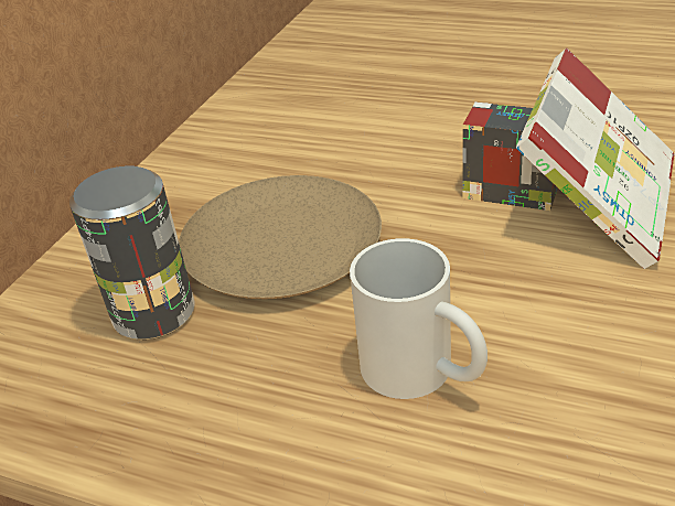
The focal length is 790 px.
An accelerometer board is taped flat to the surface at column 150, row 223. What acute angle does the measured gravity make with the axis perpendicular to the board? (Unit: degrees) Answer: 90
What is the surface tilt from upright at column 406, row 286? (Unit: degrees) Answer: 0
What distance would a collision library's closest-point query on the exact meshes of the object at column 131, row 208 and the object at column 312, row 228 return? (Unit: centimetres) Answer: 0.5
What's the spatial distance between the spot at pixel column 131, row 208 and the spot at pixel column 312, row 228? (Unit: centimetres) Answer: 20.1
